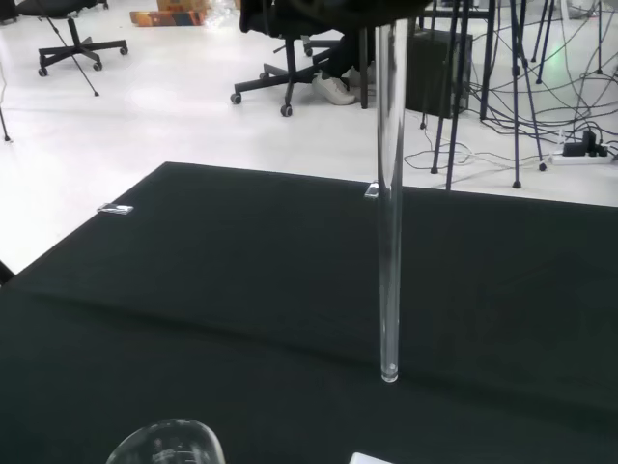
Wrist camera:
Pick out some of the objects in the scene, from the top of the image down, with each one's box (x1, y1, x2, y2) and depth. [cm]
- black office chair: [231, 0, 330, 117], 255.4 cm
- black tripod: [36, 0, 99, 97], 381.6 cm
- black computer tower: [406, 29, 472, 119], 250.3 cm
- white shoe: [349, 63, 376, 87], 306.7 cm
- white shoe: [312, 72, 355, 105], 294.9 cm
- white power strip: [551, 155, 613, 165], 231.3 cm
- clear glass container: [107, 420, 225, 464], 36.6 cm

